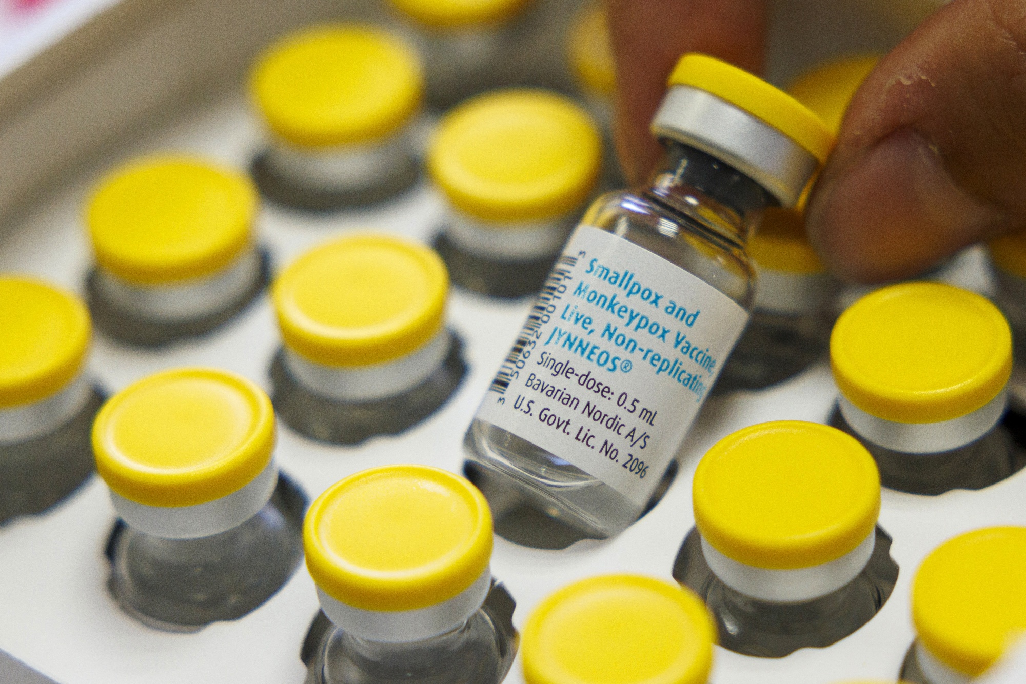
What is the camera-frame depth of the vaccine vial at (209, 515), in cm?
20.8
